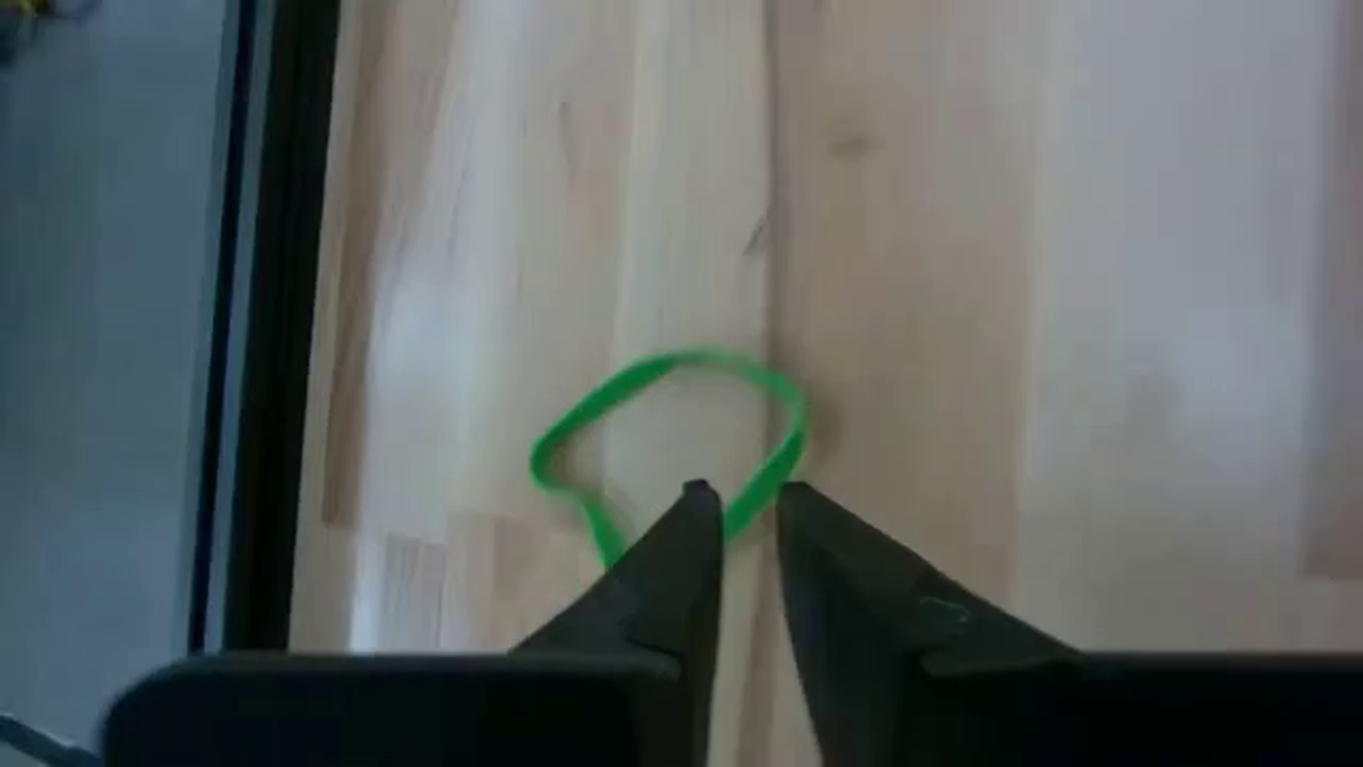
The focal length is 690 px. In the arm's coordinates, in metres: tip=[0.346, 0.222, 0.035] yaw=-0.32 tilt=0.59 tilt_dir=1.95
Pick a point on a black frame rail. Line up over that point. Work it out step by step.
Black frame rail: pixel (267, 320)
Going straight down, the gripper lands at: (807, 497)
Error right in the image ≈ -0.140 m
Error up in the image ≈ 0.045 m
Image right, in the arm's axes = (cos(yaw), sin(yaw)) = (cos(-0.32), sin(-0.32)) = (0.949, -0.315)
Image up, in the arm's axes = (-sin(yaw), cos(yaw)) = (0.315, 0.949)
Move = error right × image right + error up × image up = -0.140 × (0.949, -0.315) + 0.045 × (0.315, 0.949) = (-0.119, 0.087) m
Target = tip + move = (0.346, 0.222) + (-0.119, 0.087) = (0.227, 0.309) m
Distance to move = √((-0.119)² + 0.087²) = 0.147 m
Lined up to begin with (within 0.02 m)? 0.147 ≥ 0.02, so no
